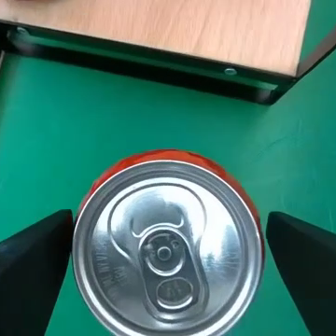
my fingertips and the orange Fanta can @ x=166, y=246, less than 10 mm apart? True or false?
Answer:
false
